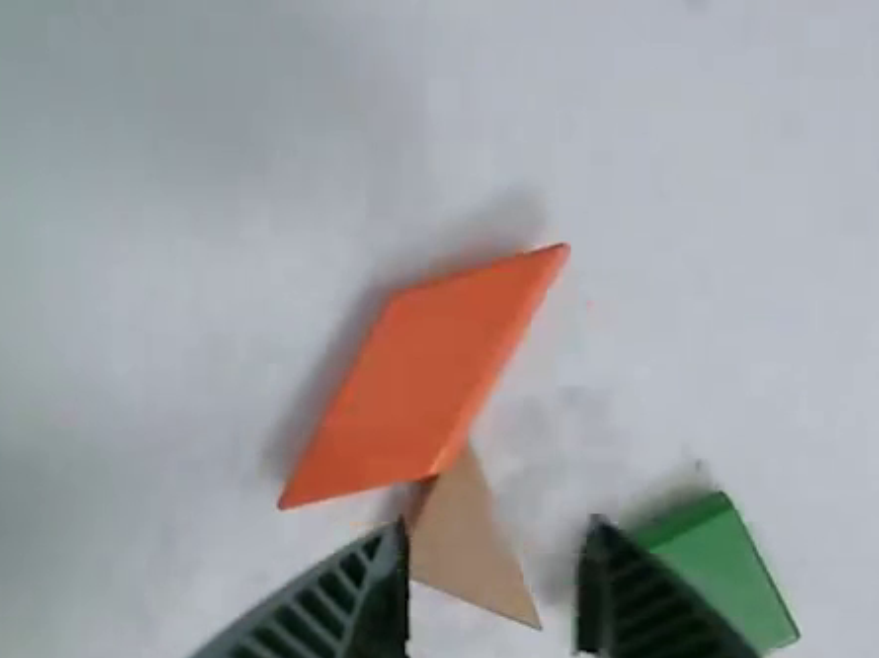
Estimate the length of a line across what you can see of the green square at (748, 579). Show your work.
True span ~ 3.4 cm
Edge pixels: (673, 511), (792, 620)
Span in pixels = sqrt((792 - 673)**2 + (620 - 511)**2) = 161 px
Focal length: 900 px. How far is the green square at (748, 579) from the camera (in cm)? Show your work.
Depth = focal length * true span / span in pixels = 900 * 3.4 / 161 = 19.0 cm
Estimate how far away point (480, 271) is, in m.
0.170
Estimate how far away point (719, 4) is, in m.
0.171
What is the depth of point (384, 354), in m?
0.176
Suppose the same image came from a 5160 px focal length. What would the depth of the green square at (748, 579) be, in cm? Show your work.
Depth = focal length * true span / span in pixels = 5160 * 3.4 / 161 = 109.0 cm
